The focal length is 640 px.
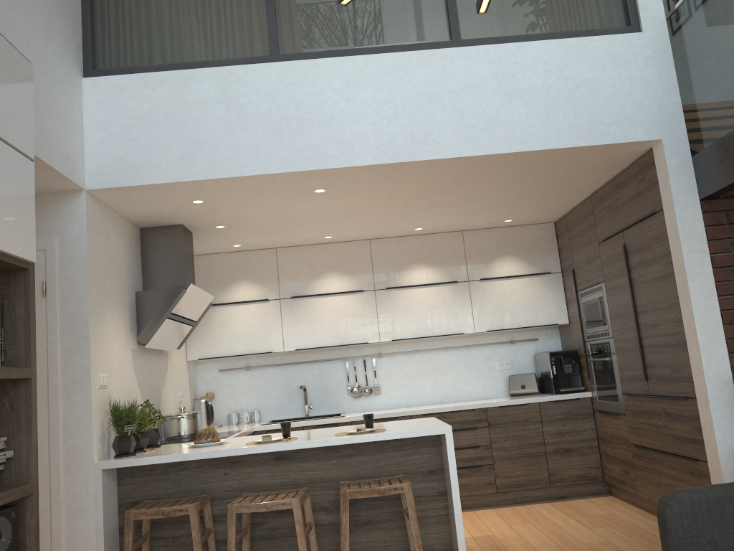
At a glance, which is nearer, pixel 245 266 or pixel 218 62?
pixel 218 62

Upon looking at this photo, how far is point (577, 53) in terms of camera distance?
3.92 meters

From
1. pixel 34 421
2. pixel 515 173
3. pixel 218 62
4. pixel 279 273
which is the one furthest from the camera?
pixel 279 273

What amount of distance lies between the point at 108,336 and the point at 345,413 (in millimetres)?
2479

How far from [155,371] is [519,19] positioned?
3.51 meters

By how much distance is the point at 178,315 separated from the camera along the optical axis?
4.68 meters

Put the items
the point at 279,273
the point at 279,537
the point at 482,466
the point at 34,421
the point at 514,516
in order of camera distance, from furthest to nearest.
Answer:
the point at 279,273, the point at 482,466, the point at 514,516, the point at 279,537, the point at 34,421

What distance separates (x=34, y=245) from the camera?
2.32 m

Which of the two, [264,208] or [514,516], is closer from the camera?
[264,208]

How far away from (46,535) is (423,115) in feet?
10.4

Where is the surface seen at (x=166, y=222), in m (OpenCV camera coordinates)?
(-1.44, -0.38, 4.58)

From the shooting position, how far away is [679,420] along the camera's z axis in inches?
155

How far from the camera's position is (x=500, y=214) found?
5366 mm

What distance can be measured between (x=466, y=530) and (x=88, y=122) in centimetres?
373

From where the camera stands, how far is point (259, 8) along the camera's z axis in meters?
3.97

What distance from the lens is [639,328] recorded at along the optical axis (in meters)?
4.38

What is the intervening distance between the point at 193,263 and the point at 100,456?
1728mm

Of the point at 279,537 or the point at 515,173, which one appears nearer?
the point at 279,537

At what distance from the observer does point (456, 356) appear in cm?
600

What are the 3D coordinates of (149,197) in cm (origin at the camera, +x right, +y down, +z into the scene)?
(-136, -49, 398)

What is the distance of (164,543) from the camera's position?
11.9ft

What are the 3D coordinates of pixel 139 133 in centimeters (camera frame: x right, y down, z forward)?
(-135, -85, 378)

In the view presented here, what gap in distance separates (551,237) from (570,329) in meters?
0.86
